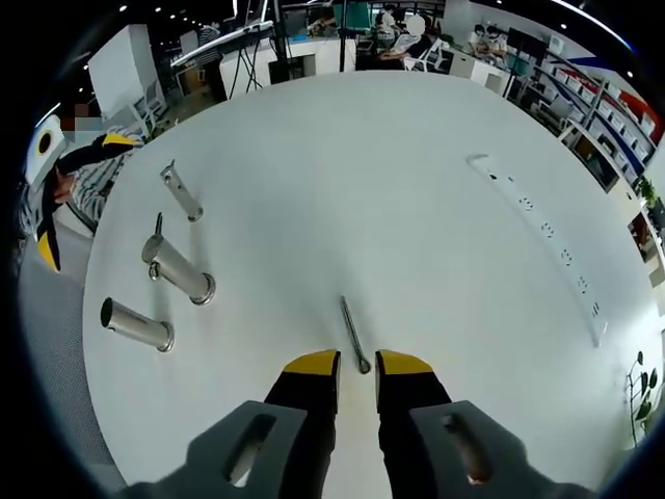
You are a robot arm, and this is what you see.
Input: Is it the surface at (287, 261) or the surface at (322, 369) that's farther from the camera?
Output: The surface at (287, 261).
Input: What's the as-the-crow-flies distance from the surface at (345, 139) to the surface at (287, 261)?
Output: 16.9 cm.
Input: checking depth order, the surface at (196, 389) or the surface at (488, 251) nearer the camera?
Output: The surface at (196, 389).
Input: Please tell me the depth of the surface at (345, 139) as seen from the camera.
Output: 23.8 cm.
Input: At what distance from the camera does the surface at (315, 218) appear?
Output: 17.7 cm.
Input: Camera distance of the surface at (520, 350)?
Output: 11.8 cm.
